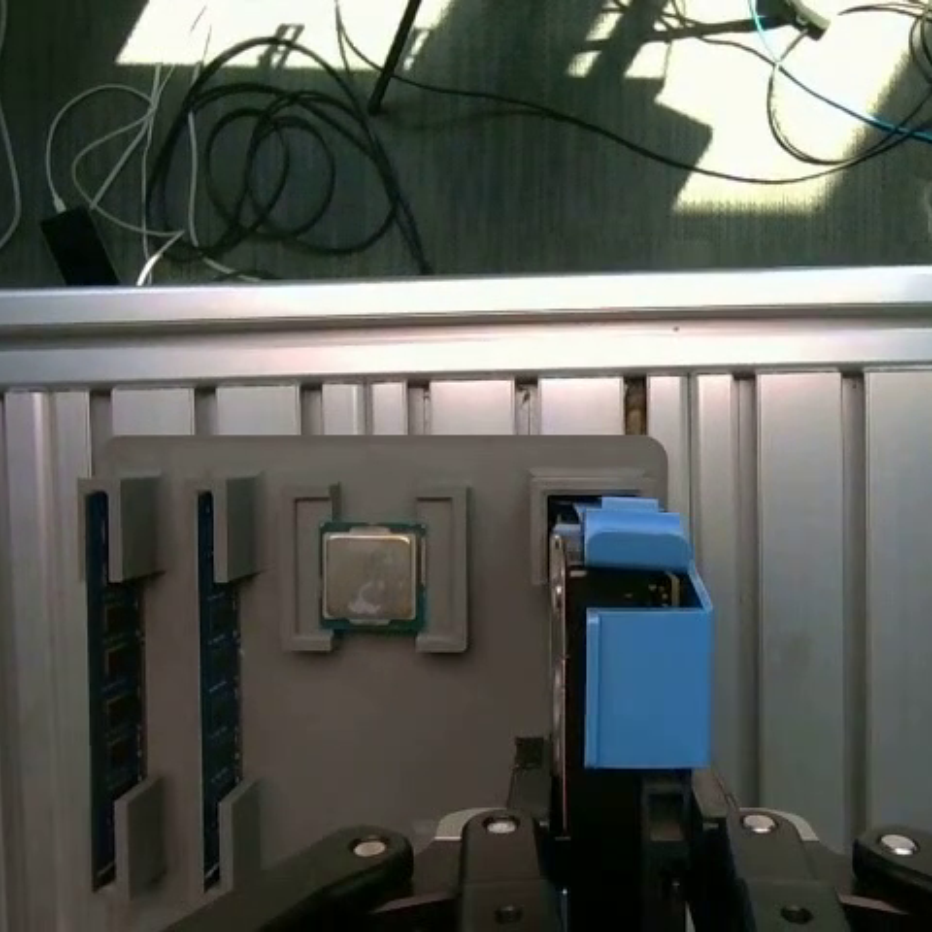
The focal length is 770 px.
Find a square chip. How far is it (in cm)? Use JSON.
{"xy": [369, 562], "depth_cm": 26.4}
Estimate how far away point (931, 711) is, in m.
0.285
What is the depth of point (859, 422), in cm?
28.4
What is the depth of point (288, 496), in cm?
26.8
